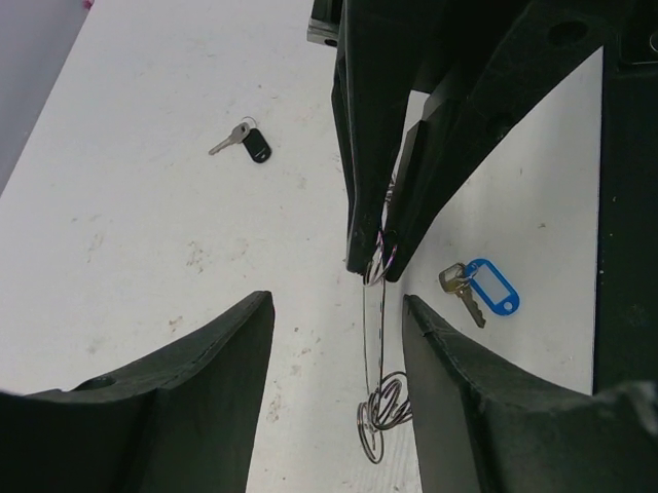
Along the viewing direction, how far away is point (521, 107)? Answer in a sentence.
Point (521, 107) lies at roughly 12.0 centimetres from the camera.
Find the distance between point (123, 148) and point (652, 336). Answer in a sentence.
Between point (123, 148) and point (652, 336), the distance is 56.0 centimetres.
does point (652, 336) sit closer to the lens than point (123, 148) does
True or false?
True
Give me the depth of point (97, 126). Answer in a sentence.
In camera coordinates, point (97, 126) has a depth of 58.4 centimetres.
Under 30 centimetres from the camera, point (422, 344)? True or false?
True
Point (190, 182) closer than 29 centimetres to the lens? True or false?
False
Estimate the distance that separates point (251, 85) and point (97, 126). Answer in a sentence.
The distance separating point (251, 85) and point (97, 126) is roughly 22.6 centimetres.
What's the distance from my viewpoint to point (251, 85)? Answer in a sentence.
The depth of point (251, 85) is 50.5 centimetres.
